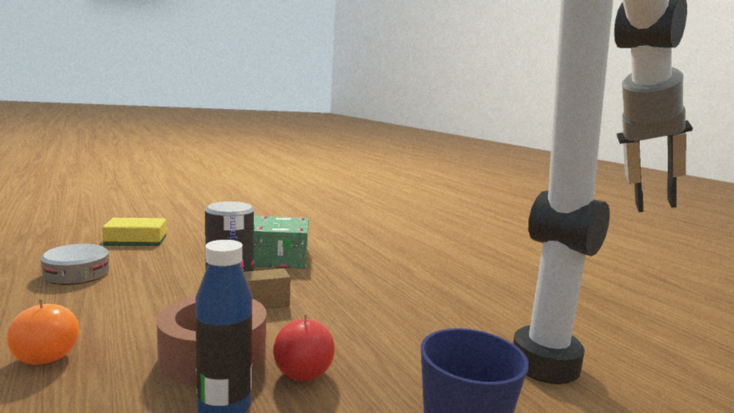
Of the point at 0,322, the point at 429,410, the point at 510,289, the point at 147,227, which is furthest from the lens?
the point at 147,227

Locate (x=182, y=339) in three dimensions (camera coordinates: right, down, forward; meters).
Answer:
(-0.176, 0.127, 0.471)

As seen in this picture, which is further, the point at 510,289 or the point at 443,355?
the point at 510,289

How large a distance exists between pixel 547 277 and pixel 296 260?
1.360 ft

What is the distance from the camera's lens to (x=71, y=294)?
656 mm

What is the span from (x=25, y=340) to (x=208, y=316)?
20.6 centimetres

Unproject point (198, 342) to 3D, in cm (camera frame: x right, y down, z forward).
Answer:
(-14.5, 11.7, 42.3)

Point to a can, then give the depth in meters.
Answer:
[74,264], 0.677 meters

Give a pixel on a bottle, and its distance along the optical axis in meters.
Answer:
[224, 332], 0.414 meters

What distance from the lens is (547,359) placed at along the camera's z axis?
1.689 feet

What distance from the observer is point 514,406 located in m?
0.37

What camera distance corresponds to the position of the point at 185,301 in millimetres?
548

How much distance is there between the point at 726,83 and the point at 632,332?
6.629 ft

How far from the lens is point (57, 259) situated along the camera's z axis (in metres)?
0.68

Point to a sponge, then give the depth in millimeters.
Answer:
[134, 232], 851 millimeters

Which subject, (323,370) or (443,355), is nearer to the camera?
(443,355)

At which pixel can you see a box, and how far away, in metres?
(269, 287), 0.646 metres

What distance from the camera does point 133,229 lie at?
0.85m

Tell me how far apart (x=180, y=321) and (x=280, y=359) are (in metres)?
0.13

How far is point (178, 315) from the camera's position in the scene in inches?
20.68

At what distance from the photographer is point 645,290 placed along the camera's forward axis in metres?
0.81
